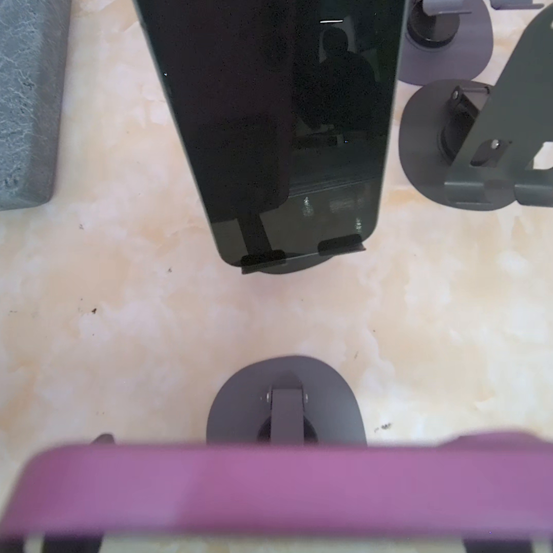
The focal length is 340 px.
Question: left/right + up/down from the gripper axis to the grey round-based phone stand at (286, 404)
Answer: Shift 0.001 m to the right and 0.048 m down.

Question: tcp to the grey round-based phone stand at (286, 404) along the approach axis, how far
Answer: Looks like 0.058 m.

